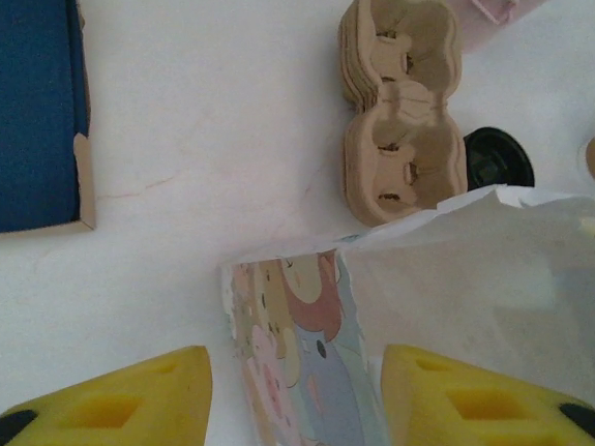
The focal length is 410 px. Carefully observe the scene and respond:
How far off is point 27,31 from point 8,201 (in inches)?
5.29

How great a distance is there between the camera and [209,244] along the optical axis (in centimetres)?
34.9

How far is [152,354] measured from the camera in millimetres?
326

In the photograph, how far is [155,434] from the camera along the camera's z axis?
6.1cm

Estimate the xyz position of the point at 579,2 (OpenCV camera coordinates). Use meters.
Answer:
(0.379, -0.296, 0.543)

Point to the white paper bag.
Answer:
[475, 267]

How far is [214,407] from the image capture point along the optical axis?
0.339 meters

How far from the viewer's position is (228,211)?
357 millimetres

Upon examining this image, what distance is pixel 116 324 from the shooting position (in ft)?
1.045

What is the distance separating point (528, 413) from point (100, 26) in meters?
0.390

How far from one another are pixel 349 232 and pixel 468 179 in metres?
0.132

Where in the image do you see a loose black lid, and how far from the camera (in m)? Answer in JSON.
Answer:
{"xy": [496, 158], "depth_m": 0.433}

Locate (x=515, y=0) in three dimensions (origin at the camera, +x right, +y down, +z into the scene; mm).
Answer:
(199, -203, 367)

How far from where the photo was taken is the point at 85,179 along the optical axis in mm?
285

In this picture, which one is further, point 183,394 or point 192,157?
point 192,157

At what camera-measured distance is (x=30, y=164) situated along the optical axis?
0.301 m

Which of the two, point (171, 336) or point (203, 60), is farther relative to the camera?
point (203, 60)

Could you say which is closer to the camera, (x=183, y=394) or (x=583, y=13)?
(x=183, y=394)

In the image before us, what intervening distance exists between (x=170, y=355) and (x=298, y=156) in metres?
0.313
